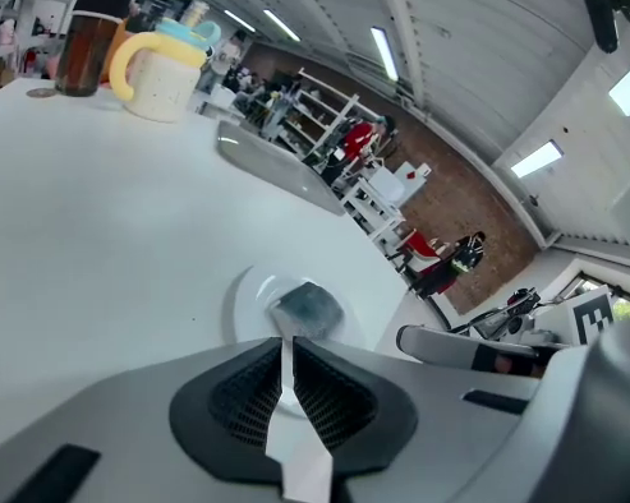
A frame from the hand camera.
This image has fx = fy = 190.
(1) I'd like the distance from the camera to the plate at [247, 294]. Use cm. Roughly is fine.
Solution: 15
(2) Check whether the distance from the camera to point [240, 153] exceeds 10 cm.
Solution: yes
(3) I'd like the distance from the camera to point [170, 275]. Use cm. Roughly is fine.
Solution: 12
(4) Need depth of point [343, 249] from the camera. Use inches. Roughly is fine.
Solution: 14
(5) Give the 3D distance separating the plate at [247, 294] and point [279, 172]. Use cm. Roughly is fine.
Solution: 33
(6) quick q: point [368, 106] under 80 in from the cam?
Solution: no
